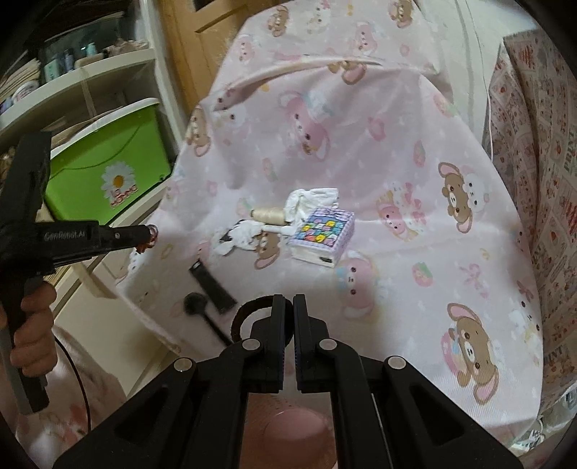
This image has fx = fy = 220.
Q1. So how far is the surface at column 149, row 80 from the surface at column 342, row 245?
A1. about 812 millimetres

Q2. Relative to the camera, is the surface at column 206, row 119 nearer than the surface at column 303, row 228? Answer yes or no.
A2. no

Q3. Depth check: which is nearer the camera, the surface at column 267, row 341 or the surface at column 369, row 236?
A3. the surface at column 267, row 341

Q4. is the surface at column 217, row 347 closer than 400 millimetres to the camera
Answer yes or no.
A4. yes

